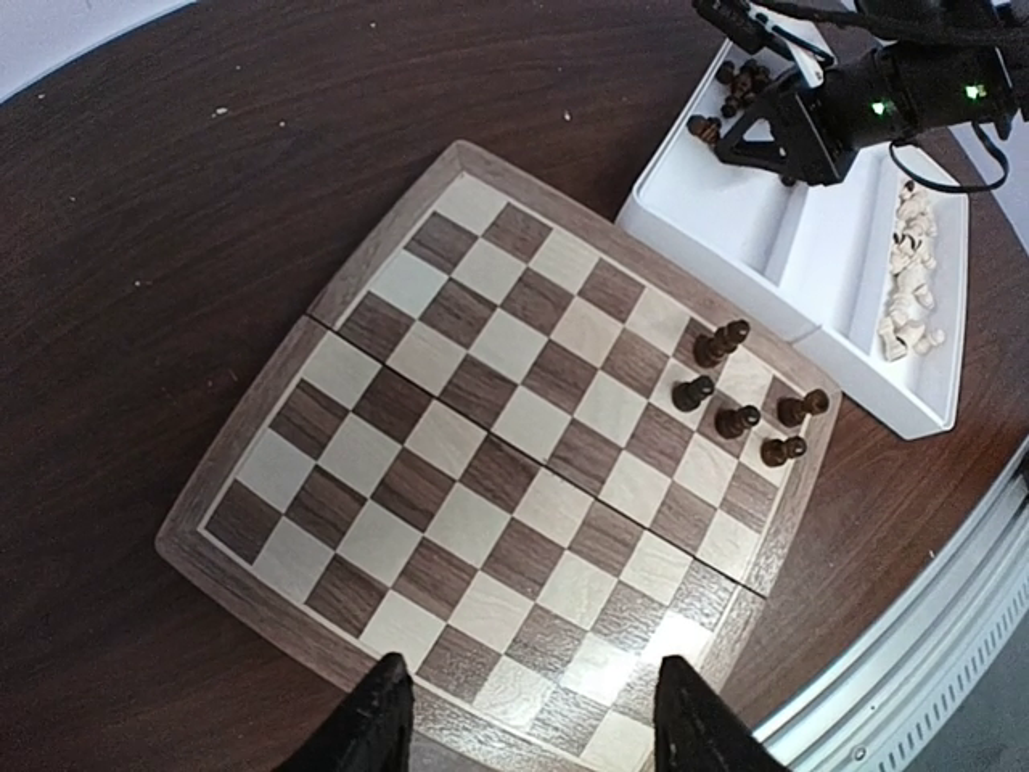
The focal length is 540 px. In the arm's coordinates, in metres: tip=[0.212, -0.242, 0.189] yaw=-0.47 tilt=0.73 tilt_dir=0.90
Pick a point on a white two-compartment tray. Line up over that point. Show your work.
White two-compartment tray: pixel (788, 253)
Spot straight below the gripper: (478, 609)
Offset right in the image ≈ 0.191 m
Offset up in the image ≈ 0.206 m
Image right, in the arm's axes = (cos(yaw), sin(yaw)) = (cos(-0.47), sin(-0.47)) = (0.892, -0.453)
Image up, in the arm's axes = (-sin(yaw), cos(yaw)) = (0.453, 0.892)
Move = offset right × image right + offset up × image up = 0.191 × (0.892, -0.453) + 0.206 × (0.453, 0.892) = (0.264, 0.097) m
New position = tip + move = (0.212, -0.242) + (0.264, 0.097) = (0.476, -0.145) m
Distance to move = √(0.264² + 0.097²) = 0.281 m
Already lined up (within 0.02 m)? 0.281 ≥ 0.02, so no
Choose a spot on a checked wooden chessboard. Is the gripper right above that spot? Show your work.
Checked wooden chessboard: pixel (462, 481)
Spot straight below the gripper: (478, 609)
Offset right in the image ≈ -0.008 m
Offset up in the image ≈ 0.061 m
Image right, in the arm's axes = (cos(yaw), sin(yaw)) = (cos(-0.47), sin(-0.47)) = (0.892, -0.453)
Image up, in the arm's axes = (-sin(yaw), cos(yaw)) = (0.453, 0.892)
Move = offset right × image right + offset up × image up = -0.008 × (0.892, -0.453) + 0.061 × (0.453, 0.892) = (0.020, 0.058) m
New position = tip + move = (0.212, -0.242) + (0.020, 0.058) = (0.232, -0.184) m
Distance to move = √(0.020² + 0.058²) = 0.061 m
Lined up (within 0.02 m)? 0.061 ≥ 0.02, so no
